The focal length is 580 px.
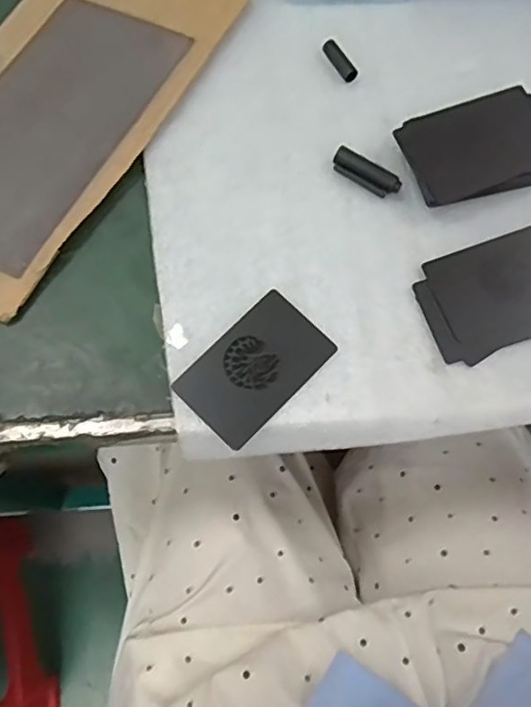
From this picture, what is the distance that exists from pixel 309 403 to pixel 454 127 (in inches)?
7.85

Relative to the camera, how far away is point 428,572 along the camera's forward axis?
0.457 meters

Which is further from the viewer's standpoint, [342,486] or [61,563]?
[61,563]

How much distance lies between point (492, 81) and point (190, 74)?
19.9cm

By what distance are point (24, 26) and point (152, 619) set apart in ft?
1.443

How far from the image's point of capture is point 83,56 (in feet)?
1.275

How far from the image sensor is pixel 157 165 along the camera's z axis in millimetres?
372

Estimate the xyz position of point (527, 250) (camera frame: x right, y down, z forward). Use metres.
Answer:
(0.160, -0.062, 0.360)

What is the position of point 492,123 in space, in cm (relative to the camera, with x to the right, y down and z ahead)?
(14.4, -14.6, 37.6)

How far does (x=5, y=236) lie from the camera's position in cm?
34.5

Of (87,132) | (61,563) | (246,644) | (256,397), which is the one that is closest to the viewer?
(256,397)

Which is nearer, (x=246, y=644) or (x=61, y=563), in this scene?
(x=246, y=644)

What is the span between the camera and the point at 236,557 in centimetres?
43.4

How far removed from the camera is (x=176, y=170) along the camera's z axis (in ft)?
1.213

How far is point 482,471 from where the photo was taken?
1.590 ft

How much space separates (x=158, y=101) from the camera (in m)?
0.379

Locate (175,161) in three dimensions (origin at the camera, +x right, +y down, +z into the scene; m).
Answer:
(-0.057, -0.122, 0.371)

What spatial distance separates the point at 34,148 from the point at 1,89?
0.053 m

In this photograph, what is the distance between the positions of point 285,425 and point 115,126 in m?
0.217

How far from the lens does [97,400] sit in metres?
0.329

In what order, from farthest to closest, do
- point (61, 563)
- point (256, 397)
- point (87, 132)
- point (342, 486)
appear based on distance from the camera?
point (61, 563), point (342, 486), point (87, 132), point (256, 397)

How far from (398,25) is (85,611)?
3.187 ft

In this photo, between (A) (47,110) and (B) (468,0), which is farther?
(B) (468,0)
